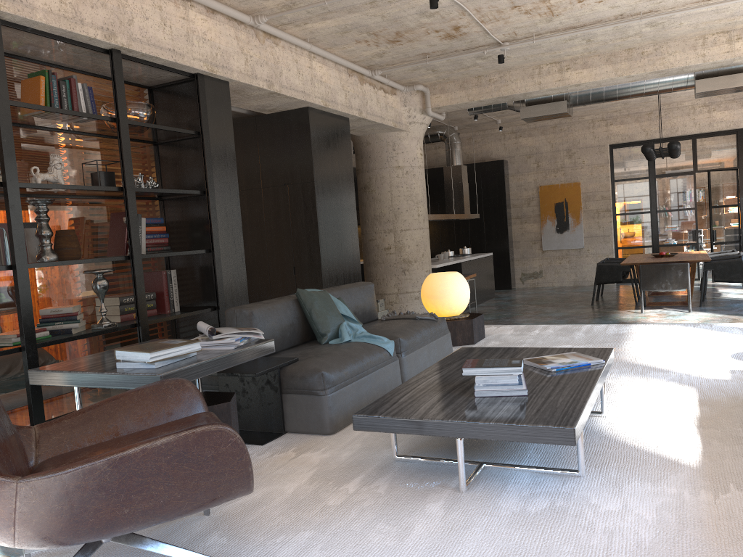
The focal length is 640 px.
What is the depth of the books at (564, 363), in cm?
333.4
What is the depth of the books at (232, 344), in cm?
322.5
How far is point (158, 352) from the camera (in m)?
2.814
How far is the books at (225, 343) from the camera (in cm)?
323.8
